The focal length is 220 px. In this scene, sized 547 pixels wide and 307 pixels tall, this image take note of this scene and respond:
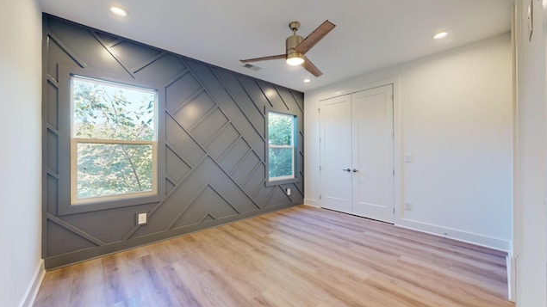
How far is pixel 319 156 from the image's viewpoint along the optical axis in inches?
192

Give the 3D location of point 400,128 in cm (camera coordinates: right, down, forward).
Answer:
(209, -41, 363)

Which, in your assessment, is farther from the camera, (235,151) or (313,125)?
(313,125)

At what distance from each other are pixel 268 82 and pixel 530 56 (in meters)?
3.85

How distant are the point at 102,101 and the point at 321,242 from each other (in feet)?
10.9

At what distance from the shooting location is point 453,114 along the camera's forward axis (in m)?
3.11

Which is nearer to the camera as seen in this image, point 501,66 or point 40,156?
point 40,156

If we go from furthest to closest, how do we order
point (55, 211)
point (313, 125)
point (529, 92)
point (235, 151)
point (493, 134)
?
point (313, 125), point (235, 151), point (493, 134), point (55, 211), point (529, 92)

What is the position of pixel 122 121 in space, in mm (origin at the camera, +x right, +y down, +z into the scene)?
(-1931, -409, 2821)

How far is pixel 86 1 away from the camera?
6.88 feet

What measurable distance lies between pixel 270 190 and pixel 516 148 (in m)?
3.50

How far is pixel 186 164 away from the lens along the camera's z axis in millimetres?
3294

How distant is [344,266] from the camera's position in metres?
2.36

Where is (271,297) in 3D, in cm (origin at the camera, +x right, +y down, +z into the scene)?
(-2, 122, 186)

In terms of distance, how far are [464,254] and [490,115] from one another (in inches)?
69.7

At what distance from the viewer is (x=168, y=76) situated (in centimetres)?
315

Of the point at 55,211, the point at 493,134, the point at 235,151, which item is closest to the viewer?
the point at 55,211

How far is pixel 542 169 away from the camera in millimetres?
748

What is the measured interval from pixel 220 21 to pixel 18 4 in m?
1.56

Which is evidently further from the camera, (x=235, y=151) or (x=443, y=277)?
(x=235, y=151)

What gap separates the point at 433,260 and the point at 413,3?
271 cm

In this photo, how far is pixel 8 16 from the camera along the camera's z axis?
142cm

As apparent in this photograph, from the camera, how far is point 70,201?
7.94 ft
